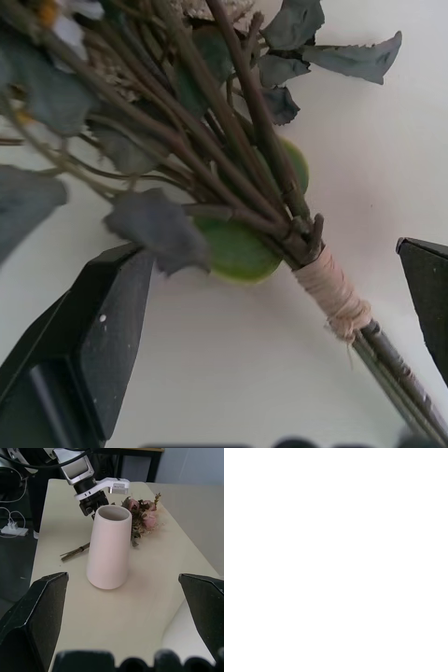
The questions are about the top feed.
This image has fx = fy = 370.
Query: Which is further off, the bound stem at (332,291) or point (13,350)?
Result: the bound stem at (332,291)
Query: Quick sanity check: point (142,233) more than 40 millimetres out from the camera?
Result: yes
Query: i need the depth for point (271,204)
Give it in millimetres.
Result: 107 millimetres
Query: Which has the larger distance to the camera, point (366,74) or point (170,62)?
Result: point (366,74)
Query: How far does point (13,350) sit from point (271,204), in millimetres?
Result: 71 millimetres
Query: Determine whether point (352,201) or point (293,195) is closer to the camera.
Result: point (293,195)
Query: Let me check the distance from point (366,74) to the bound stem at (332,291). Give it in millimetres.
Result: 80 millimetres
